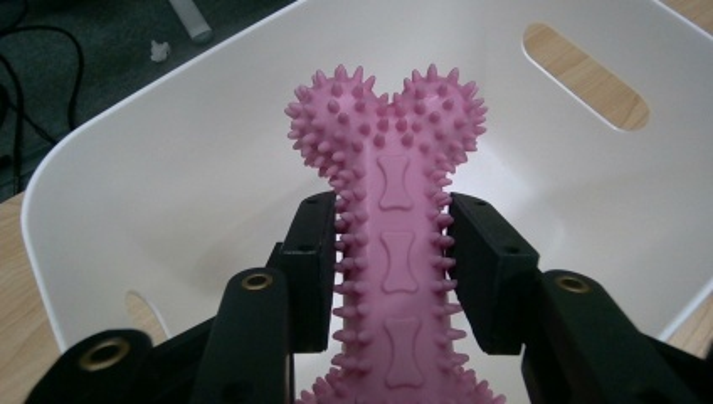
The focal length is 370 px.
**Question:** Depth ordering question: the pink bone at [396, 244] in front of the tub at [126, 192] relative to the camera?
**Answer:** yes

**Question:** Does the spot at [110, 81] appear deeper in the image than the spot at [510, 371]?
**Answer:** yes

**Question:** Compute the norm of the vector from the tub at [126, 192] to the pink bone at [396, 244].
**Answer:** 14.7 centimetres

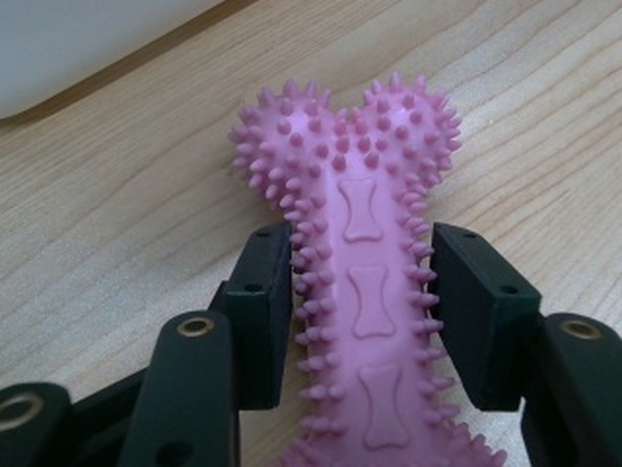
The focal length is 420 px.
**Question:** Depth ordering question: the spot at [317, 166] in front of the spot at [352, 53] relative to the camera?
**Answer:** yes

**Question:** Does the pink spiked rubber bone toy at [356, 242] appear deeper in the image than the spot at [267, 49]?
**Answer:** no

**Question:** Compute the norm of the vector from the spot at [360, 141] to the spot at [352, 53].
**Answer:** 6.8 centimetres

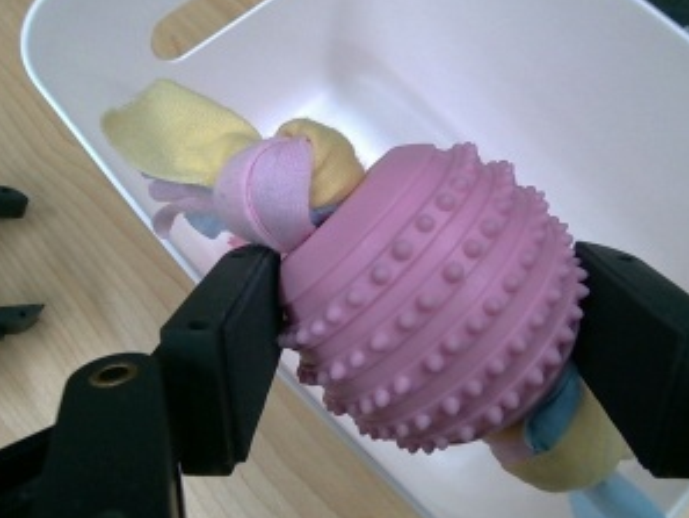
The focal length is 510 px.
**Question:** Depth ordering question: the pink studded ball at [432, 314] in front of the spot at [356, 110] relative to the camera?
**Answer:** yes

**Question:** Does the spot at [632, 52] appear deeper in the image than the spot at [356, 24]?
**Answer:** no

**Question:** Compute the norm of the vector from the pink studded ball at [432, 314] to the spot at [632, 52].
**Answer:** 17.9 centimetres

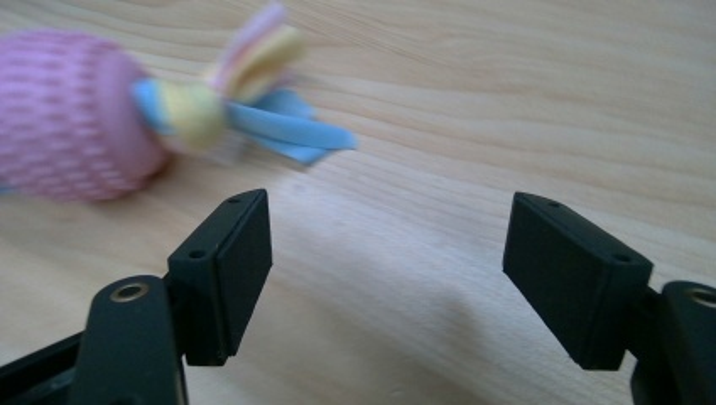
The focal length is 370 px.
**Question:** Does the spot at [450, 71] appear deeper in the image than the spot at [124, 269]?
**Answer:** yes

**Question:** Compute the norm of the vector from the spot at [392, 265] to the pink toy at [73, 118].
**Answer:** 10.7 centimetres

